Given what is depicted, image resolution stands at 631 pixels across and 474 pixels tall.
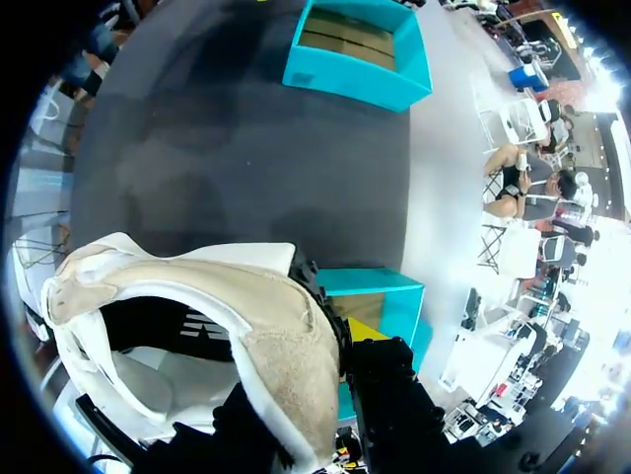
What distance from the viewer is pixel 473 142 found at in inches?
21.99

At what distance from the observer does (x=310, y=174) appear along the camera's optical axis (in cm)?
41.3

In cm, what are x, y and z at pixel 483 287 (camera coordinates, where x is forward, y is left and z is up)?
(186.0, -175.6, -51.3)

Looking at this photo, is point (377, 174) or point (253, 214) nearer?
point (253, 214)

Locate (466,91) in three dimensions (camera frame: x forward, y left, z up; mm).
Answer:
(526, -550, 609)

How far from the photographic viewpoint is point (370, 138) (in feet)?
1.44

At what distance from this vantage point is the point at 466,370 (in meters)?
0.85

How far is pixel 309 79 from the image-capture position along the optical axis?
335 millimetres

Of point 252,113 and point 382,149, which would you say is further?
point 382,149

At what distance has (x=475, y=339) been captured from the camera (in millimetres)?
828

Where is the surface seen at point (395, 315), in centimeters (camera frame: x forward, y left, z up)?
(45.3, -15.6, -17.1)

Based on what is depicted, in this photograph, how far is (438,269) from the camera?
0.57m

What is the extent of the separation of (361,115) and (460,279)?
62.2 centimetres

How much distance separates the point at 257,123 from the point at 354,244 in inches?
13.37

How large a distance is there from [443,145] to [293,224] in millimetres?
498

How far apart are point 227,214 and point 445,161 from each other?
59.9 cm

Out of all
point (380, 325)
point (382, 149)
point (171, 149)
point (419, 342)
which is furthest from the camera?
point (419, 342)

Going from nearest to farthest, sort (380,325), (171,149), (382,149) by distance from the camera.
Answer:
(171,149) < (382,149) < (380,325)

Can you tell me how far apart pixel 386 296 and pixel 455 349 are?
940mm

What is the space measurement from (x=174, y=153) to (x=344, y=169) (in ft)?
1.25

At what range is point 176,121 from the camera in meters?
0.30

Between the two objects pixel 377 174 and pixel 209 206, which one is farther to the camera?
pixel 377 174

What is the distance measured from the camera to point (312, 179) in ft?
1.36
